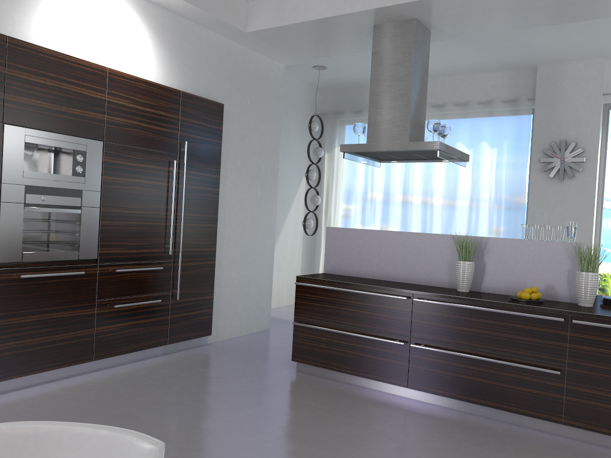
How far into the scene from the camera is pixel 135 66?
4579mm

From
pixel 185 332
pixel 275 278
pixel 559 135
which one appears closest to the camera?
pixel 185 332

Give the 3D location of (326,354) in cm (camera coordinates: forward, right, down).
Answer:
(452, 18, 107)

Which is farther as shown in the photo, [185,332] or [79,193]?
[185,332]

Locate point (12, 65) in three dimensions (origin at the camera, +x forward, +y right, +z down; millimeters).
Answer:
(3651, -2023, -1130)

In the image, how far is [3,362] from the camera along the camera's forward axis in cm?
372

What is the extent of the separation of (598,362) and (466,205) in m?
4.05

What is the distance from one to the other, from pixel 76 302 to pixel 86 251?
0.41 meters

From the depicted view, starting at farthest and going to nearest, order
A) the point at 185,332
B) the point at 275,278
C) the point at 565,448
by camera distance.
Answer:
the point at 275,278 → the point at 185,332 → the point at 565,448

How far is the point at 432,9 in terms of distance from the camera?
177 inches

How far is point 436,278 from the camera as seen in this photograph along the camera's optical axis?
4.49 meters

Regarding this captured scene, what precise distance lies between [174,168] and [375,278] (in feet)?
6.90

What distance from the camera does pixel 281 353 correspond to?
5.30 meters

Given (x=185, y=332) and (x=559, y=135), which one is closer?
(x=185, y=332)

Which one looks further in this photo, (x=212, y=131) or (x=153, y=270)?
(x=212, y=131)

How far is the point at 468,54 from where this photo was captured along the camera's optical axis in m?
6.52

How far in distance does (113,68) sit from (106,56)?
10cm

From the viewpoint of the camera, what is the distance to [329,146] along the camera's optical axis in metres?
8.47

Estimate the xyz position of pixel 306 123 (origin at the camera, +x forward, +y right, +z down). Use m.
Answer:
(8.42, 0.01, -1.69)

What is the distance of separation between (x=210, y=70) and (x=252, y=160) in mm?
1104

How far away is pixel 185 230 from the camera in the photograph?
16.8ft

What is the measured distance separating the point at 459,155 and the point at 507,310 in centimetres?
183

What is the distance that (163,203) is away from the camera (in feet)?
15.9
